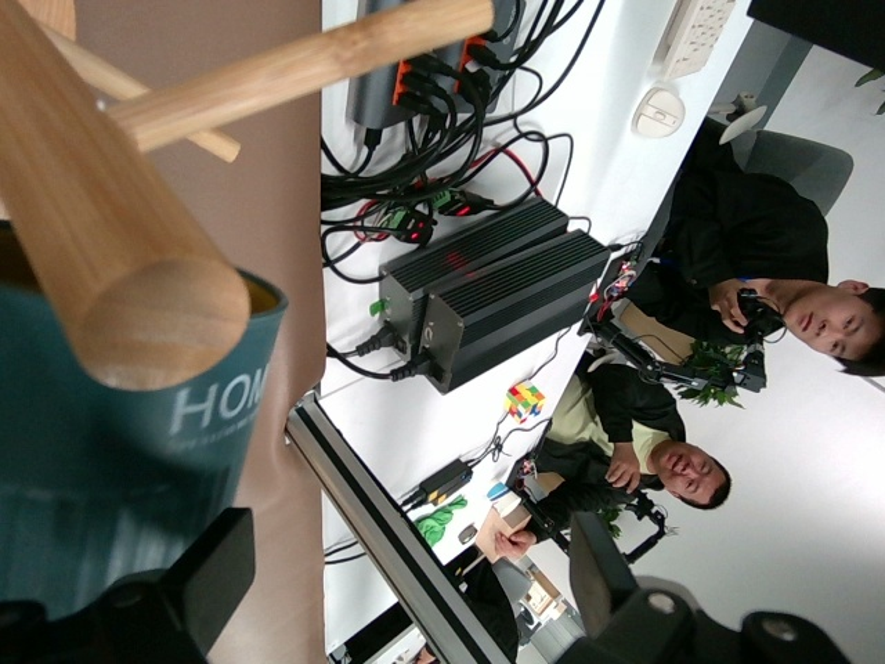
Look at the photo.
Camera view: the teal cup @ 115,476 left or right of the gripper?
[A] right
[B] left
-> B
